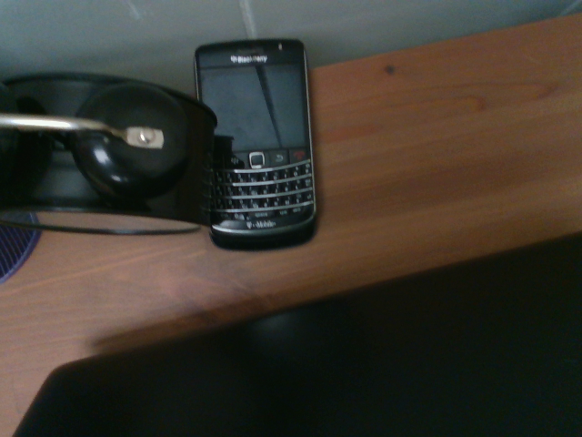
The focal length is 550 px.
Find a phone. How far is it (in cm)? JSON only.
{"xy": [251, 81], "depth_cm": 29.0}
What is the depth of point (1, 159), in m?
0.191
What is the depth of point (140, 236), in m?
0.302
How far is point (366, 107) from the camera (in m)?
0.304
